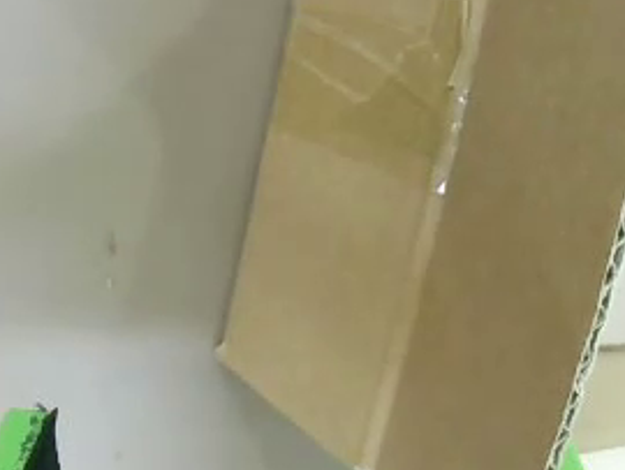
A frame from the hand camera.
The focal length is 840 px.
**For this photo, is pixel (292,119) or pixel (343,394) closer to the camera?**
Pixel (343,394).

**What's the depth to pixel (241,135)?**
12.6 in.

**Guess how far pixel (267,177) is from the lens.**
12.2 in.

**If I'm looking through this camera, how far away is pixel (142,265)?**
12.2 in.

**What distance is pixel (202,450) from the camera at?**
13.8 in.

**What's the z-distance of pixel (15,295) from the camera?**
11.2 in.

